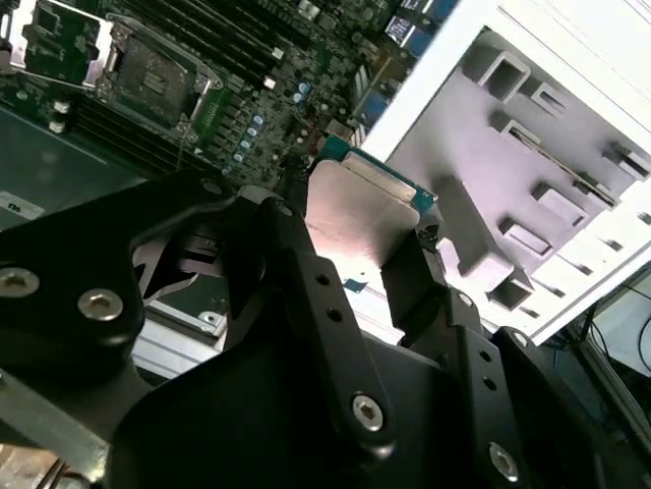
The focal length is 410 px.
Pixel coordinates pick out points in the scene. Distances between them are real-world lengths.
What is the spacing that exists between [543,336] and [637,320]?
47.82 inches

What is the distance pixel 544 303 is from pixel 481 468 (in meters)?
0.49

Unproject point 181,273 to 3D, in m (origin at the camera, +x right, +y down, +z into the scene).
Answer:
(-0.036, 0.008, 0.103)

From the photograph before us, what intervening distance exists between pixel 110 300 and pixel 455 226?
0.32 meters

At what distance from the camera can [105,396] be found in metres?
0.06

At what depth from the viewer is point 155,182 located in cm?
9.7

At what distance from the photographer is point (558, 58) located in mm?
343

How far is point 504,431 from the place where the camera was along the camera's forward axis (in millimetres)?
73

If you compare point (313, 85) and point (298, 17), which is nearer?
point (298, 17)

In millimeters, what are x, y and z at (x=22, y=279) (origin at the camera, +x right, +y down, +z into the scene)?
(-46, 6, 61)

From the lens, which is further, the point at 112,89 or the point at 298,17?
the point at 112,89

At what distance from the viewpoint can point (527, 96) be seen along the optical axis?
347 millimetres

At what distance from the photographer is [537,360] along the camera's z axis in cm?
10.4

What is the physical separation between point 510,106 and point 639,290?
1334mm

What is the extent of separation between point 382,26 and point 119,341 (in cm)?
32.9

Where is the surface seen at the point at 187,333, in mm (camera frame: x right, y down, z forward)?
(-100, 67, 296)

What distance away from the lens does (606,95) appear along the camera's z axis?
357 millimetres

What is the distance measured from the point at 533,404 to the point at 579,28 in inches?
14.07

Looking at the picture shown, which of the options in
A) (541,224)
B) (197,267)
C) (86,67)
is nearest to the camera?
(197,267)

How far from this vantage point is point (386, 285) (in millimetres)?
151

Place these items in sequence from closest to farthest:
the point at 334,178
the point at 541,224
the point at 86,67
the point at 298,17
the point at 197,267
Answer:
the point at 197,267 → the point at 334,178 → the point at 298,17 → the point at 86,67 → the point at 541,224

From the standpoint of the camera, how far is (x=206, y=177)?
0.357 ft
